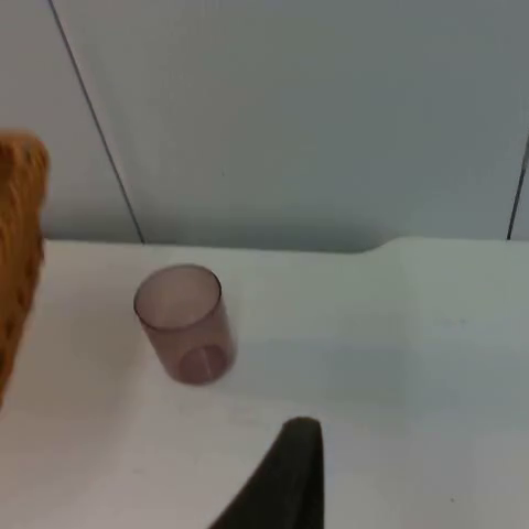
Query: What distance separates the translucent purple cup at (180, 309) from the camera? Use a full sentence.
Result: In camera coordinates, the translucent purple cup at (180, 309) has a depth of 22.5 inches.
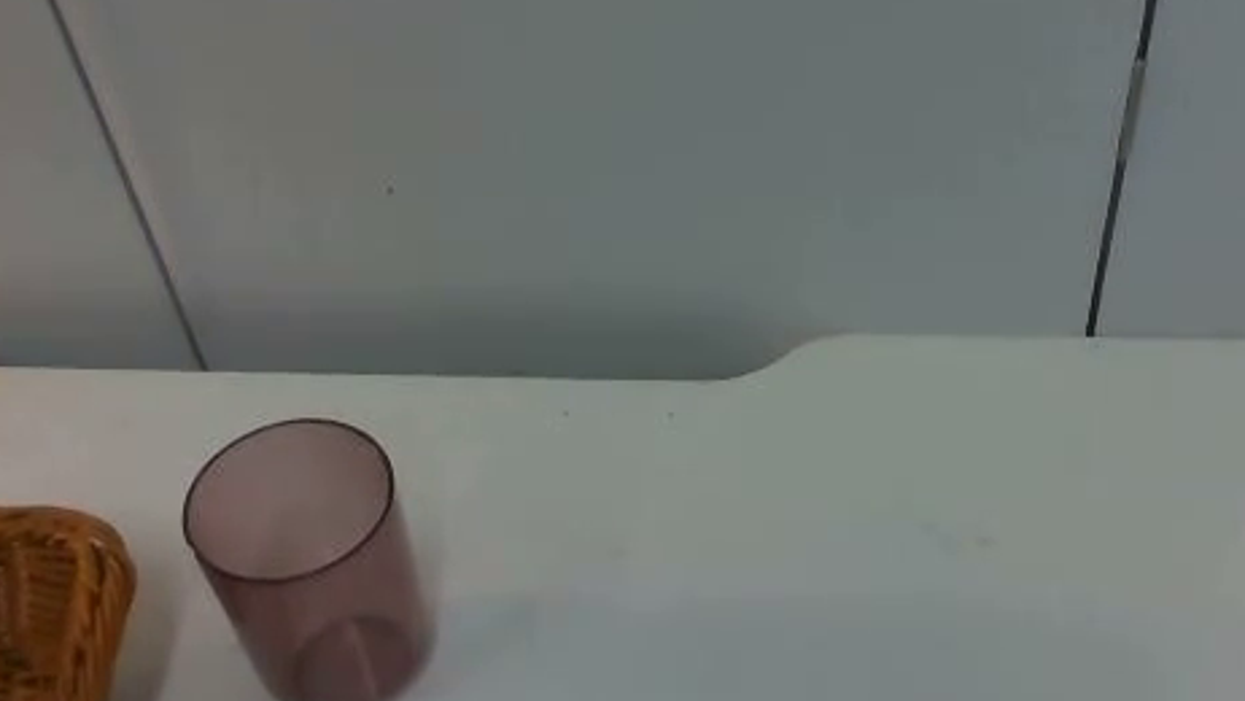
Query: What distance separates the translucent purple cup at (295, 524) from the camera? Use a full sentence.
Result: In camera coordinates, the translucent purple cup at (295, 524) has a depth of 22.7 inches.
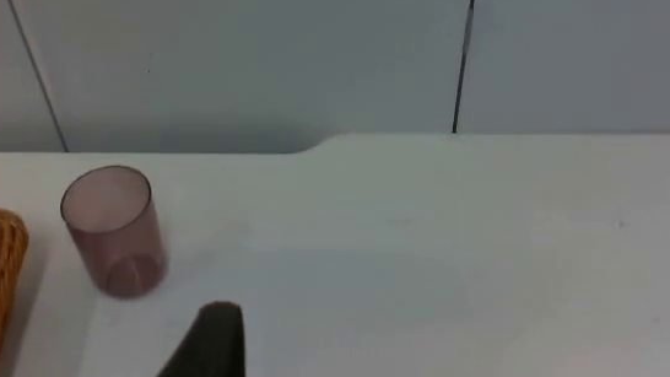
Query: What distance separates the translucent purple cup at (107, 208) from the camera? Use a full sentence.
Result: In camera coordinates, the translucent purple cup at (107, 208) has a depth of 23.6 inches.
